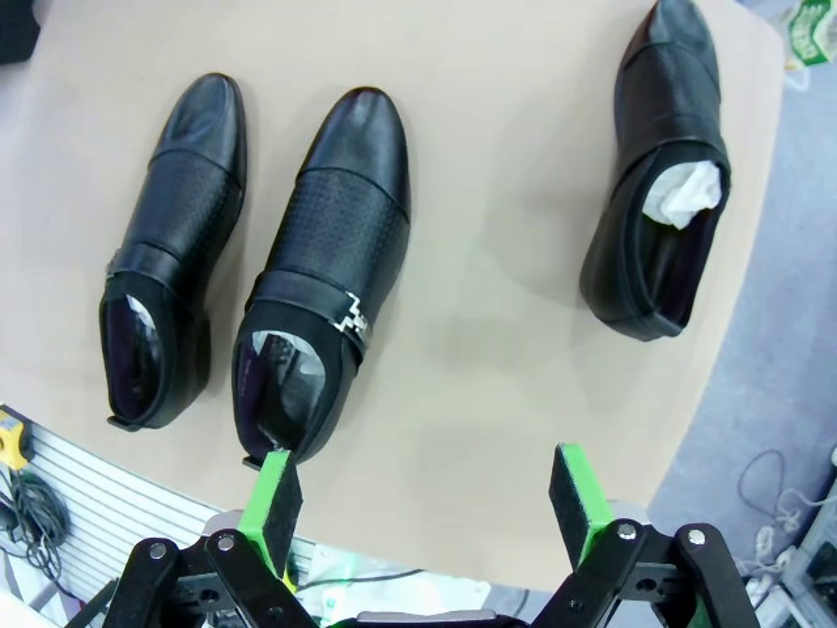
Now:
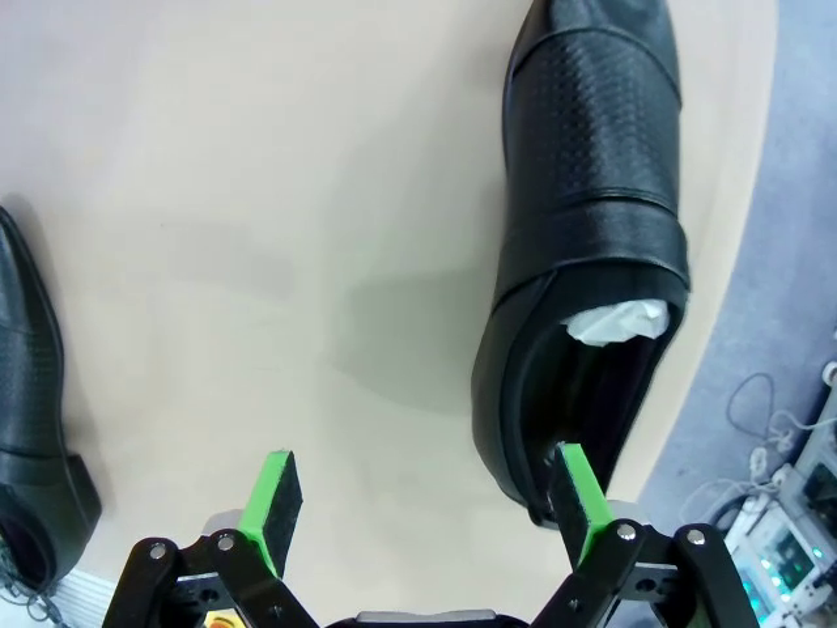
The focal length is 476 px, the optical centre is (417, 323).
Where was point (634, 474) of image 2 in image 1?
[691, 393]
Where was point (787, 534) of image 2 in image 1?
[788, 617]
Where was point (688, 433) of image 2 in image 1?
[700, 504]
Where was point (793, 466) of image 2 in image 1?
[798, 547]
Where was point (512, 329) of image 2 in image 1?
[632, 185]
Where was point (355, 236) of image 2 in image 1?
[514, 152]
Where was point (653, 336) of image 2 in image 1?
[711, 207]
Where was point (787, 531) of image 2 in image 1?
[788, 615]
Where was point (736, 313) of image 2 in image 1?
[754, 387]
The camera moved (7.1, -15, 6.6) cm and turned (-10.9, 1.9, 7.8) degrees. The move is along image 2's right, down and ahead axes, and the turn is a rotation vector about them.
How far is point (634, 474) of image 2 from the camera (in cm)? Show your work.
In image 1: (691, 393)
Lens distortion: too large to triangulate
Estimated depth ≈ 30.7 cm
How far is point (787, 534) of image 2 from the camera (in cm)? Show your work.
In image 1: (788, 617)
Lens distortion: too large to triangulate
Estimated depth ≈ 149.3 cm
